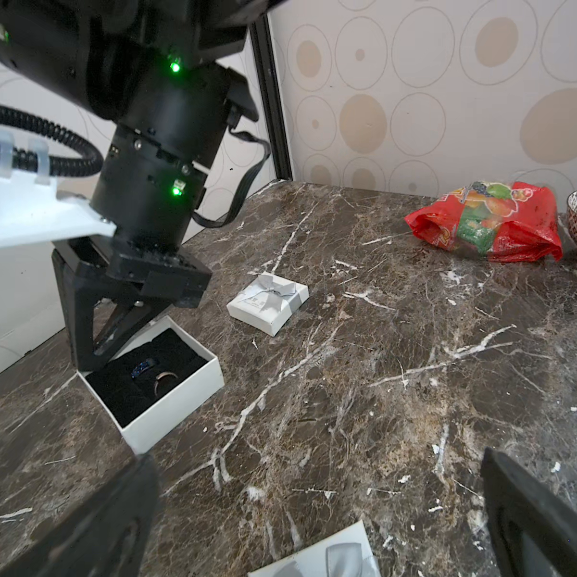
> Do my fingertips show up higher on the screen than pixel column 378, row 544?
yes
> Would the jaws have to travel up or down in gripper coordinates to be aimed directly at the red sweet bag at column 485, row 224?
down
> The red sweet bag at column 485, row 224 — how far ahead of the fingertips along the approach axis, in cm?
34.7 cm
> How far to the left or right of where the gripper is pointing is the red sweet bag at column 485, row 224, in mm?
right: 217 mm
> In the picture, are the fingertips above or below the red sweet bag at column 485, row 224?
below
